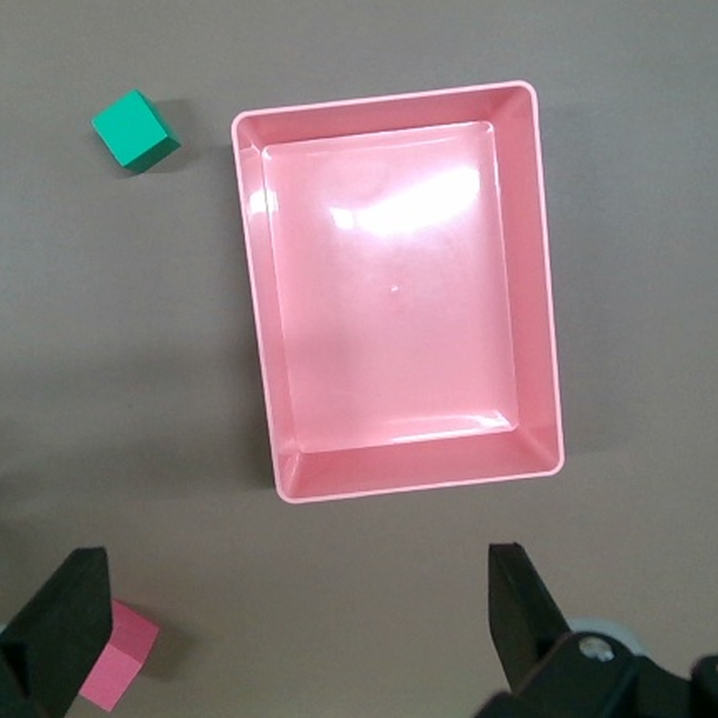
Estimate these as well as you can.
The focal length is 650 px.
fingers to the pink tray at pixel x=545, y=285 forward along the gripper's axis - 15 in
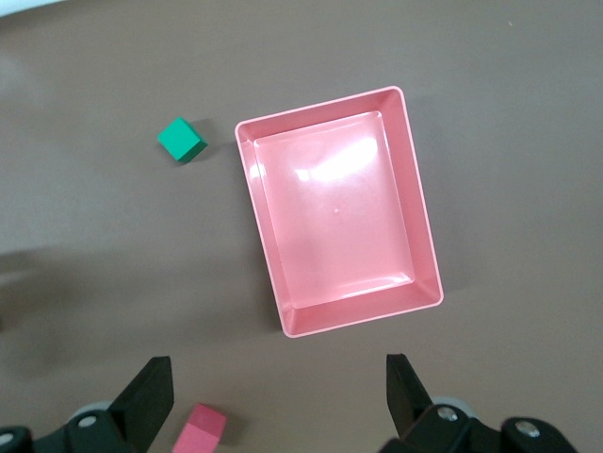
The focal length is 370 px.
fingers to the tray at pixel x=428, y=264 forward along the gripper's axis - 16 in
